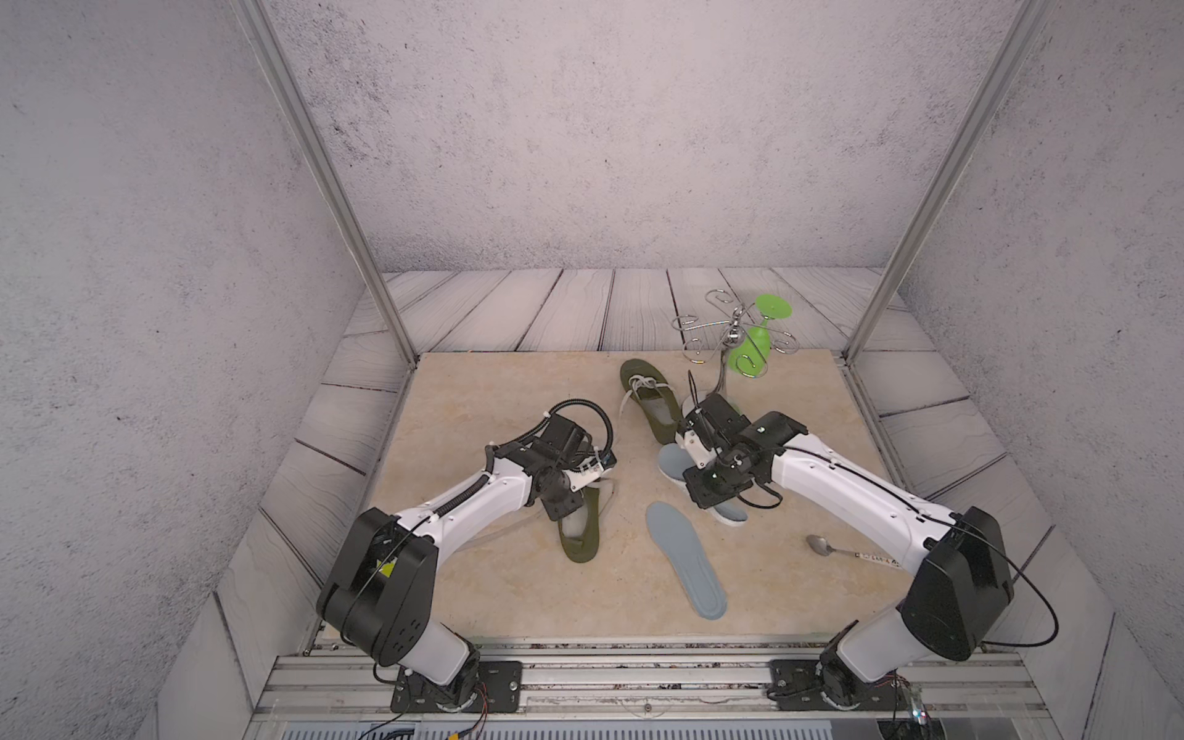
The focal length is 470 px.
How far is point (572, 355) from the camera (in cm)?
124.8
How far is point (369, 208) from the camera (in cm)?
95.7
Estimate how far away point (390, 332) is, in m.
1.176
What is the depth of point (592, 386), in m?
1.164
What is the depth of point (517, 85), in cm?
80.2
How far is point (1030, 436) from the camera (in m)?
0.752
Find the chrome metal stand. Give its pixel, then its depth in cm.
(727, 326), 88.2 cm
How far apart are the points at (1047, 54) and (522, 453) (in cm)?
100.1
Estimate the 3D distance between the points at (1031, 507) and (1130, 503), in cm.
15.0
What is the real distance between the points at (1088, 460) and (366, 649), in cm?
94.1
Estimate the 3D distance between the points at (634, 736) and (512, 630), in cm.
25.4
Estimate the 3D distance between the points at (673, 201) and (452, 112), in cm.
44.7
